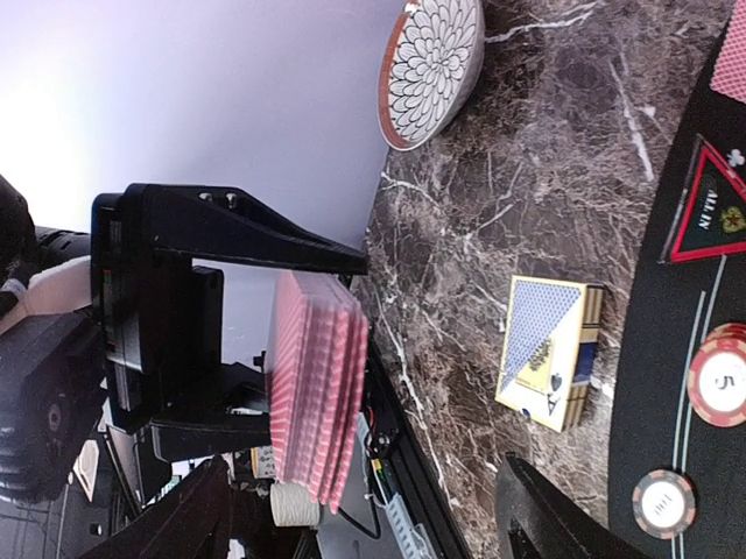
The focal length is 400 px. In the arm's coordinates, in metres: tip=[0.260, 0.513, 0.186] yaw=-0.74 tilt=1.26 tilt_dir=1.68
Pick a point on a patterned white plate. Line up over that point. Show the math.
Patterned white plate: pixel (434, 57)
Where the gripper would land: (363, 482)
Gap right in the image ≈ -0.171 m (measured in the arm's xy plane; from this camera angle, the point appears right of the landing spot)
Gap up in the image ≈ 0.358 m
Image right, in the arm's axes = (cos(yaw), sin(yaw)) = (cos(-0.74), sin(-0.74)) = (0.738, -0.674)
Image up, in the arm's axes = (-sin(yaw), cos(yaw)) = (0.674, 0.738)
Move = gap right · image right + gap up · image up = -0.171 · (0.738, -0.674) + 0.358 · (0.674, 0.738) = (0.115, 0.379) m
New position = tip + move = (0.260, 0.513) + (0.115, 0.379) = (0.375, 0.892) m
Length of the move = √(0.115² + 0.379²) = 0.396 m
Lined up before moving (within 0.02 m)? 0.396 ≥ 0.02, so no
